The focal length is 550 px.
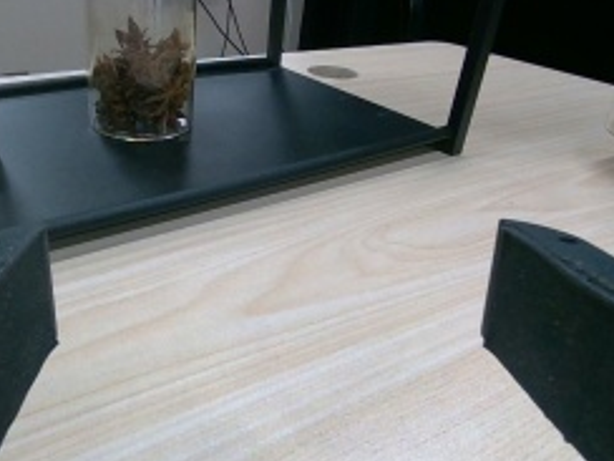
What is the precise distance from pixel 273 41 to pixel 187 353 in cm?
36.3

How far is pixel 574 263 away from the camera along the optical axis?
8.5cm

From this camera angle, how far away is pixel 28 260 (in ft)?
0.273

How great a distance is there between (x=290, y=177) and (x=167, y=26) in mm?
106

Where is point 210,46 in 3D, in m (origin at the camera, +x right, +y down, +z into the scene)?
(-0.312, -0.590, 1.707)

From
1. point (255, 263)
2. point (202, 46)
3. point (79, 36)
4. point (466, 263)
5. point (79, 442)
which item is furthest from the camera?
point (202, 46)

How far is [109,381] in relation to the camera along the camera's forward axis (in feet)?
0.541

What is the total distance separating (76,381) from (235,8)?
1.718m

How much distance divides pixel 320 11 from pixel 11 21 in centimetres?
85.1

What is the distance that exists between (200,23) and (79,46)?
1.246ft

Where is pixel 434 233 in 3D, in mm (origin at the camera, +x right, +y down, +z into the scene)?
(60, 1, 275)

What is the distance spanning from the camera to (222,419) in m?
0.160

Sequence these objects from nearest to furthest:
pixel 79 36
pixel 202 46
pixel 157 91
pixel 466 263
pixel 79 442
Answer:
pixel 79 442
pixel 466 263
pixel 157 91
pixel 79 36
pixel 202 46

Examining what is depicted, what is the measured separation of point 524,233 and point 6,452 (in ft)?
0.449

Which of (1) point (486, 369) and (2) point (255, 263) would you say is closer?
(1) point (486, 369)

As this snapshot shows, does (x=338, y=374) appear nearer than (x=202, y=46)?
Yes

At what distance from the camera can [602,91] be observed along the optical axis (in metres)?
0.564

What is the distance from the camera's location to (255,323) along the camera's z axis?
7.83 inches

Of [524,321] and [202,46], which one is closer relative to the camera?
[524,321]

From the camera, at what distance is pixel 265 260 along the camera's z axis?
23.5cm

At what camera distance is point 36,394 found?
15.6cm

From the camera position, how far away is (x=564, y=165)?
378 millimetres

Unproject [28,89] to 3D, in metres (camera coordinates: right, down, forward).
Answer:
(-0.196, -0.100, 0.359)
